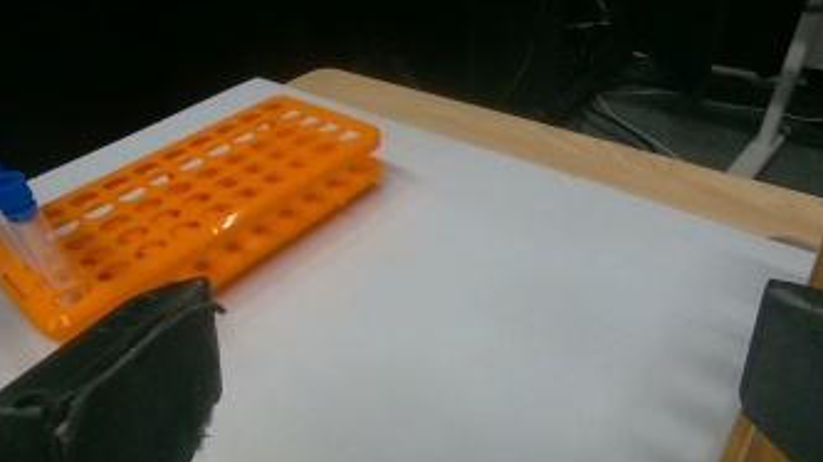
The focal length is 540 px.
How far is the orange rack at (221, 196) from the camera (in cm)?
32.6
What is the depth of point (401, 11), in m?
1.503
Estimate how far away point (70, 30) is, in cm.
96.4
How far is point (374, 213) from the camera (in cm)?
39.2
